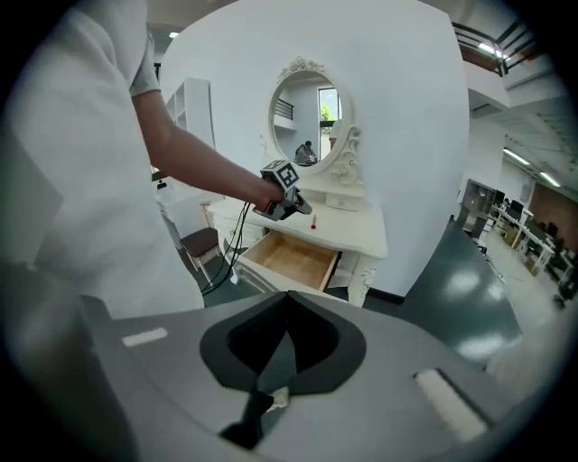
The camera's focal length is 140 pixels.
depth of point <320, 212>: 0.69 m
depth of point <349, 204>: 0.66 m
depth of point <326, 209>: 0.72 m
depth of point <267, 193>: 0.34 m
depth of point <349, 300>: 0.59 m
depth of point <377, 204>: 0.74 m
